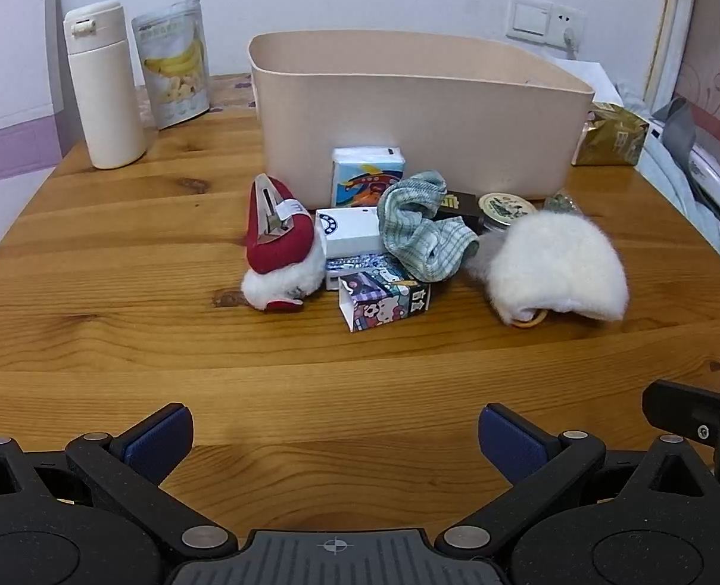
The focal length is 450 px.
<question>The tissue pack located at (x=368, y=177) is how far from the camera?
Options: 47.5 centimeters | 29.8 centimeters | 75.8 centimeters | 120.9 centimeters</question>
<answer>29.8 centimeters</answer>
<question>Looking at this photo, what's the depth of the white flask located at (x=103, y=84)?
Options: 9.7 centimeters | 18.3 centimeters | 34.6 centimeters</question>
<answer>34.6 centimeters</answer>
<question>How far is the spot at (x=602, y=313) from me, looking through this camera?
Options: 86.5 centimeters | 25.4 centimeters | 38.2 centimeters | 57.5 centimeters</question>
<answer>25.4 centimeters</answer>
